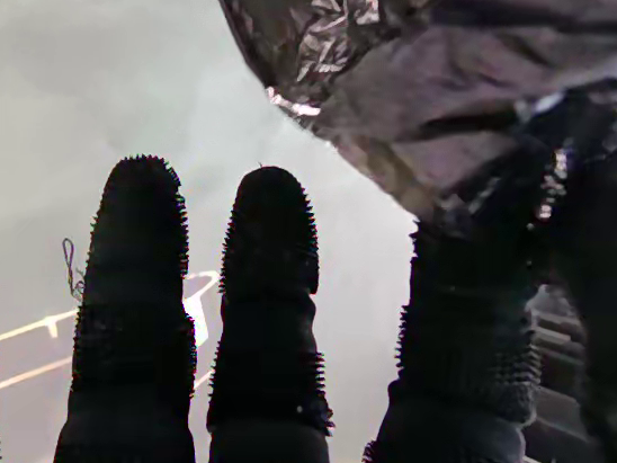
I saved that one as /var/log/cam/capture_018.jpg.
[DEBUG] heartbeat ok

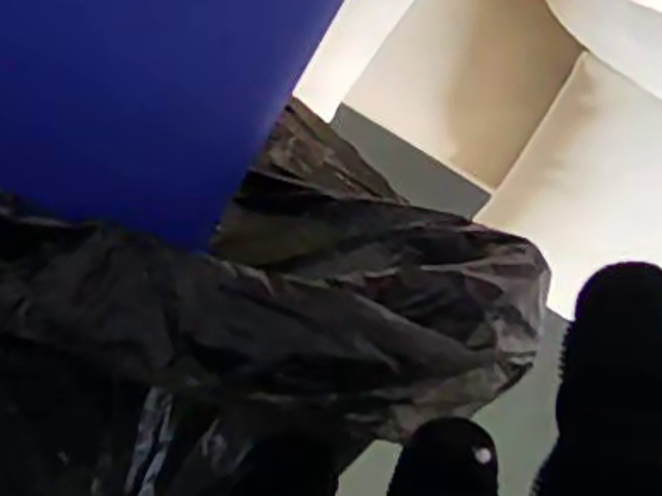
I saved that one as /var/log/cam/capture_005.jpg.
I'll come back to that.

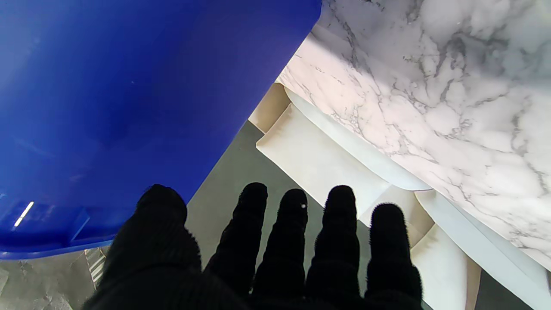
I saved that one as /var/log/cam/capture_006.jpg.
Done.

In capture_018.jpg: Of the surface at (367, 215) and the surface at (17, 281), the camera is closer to the surface at (17, 281).
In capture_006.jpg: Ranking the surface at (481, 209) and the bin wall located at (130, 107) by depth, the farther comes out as the surface at (481, 209).
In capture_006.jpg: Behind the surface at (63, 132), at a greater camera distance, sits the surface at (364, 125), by 27.3 cm.
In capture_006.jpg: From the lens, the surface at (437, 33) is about 15.9 cm away.
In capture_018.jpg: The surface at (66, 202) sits 51.7 cm from the camera.
